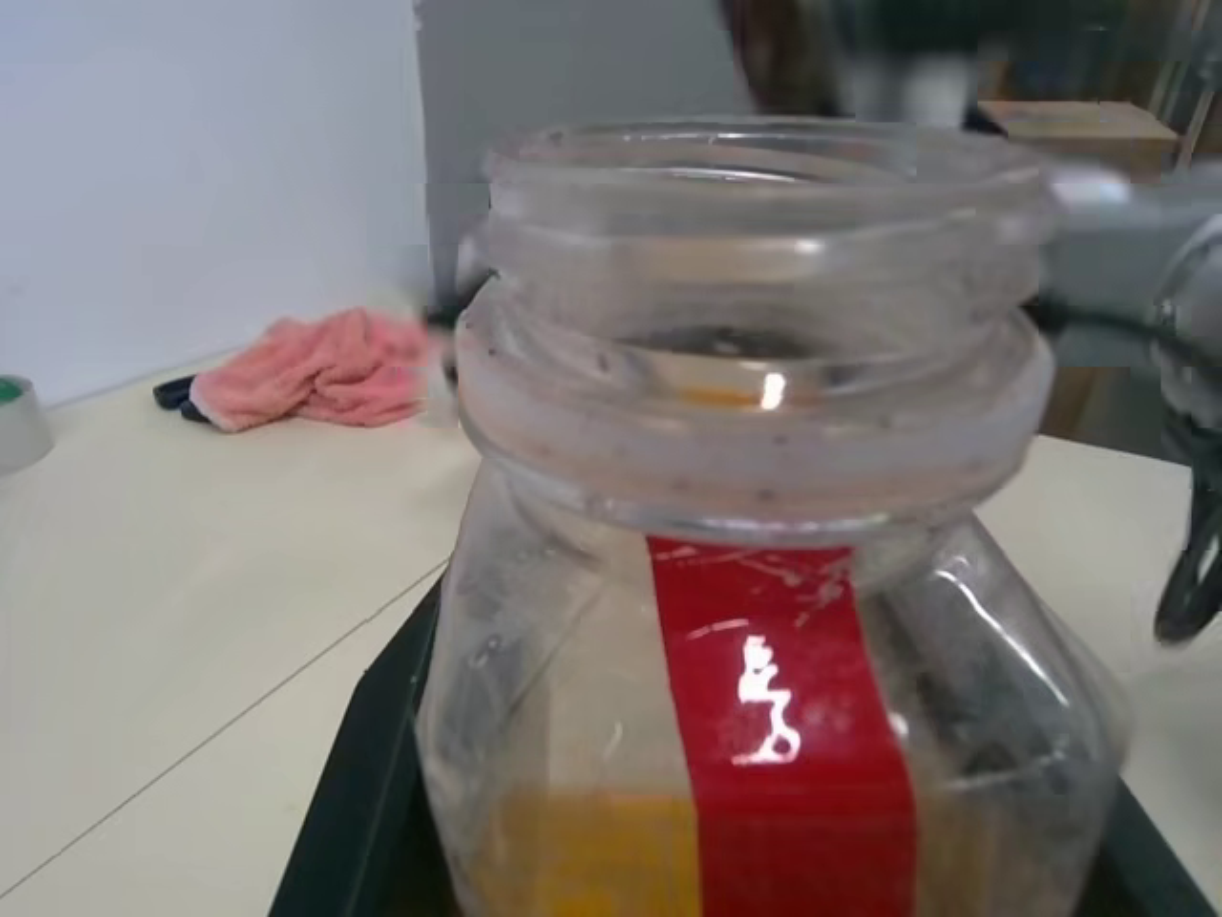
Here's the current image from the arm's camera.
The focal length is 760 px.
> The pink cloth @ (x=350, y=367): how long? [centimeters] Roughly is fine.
~16 centimeters
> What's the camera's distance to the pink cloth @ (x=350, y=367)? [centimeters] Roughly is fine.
~57 centimeters
